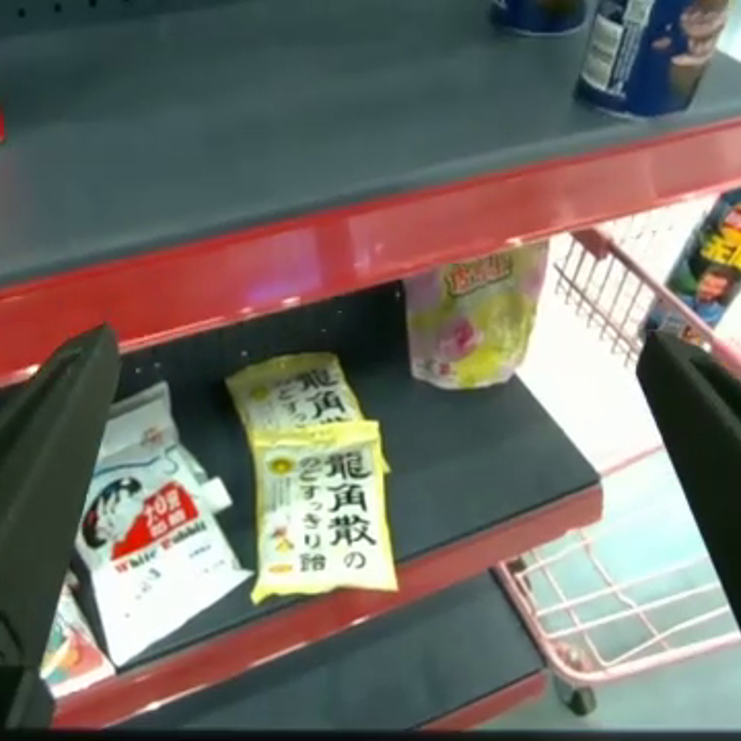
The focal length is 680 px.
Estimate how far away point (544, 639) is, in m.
0.966
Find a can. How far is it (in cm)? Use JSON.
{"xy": [651, 50], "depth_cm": 35.4}
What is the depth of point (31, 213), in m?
0.315
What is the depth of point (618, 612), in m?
1.112
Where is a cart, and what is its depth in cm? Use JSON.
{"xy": [628, 624], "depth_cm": 109.9}
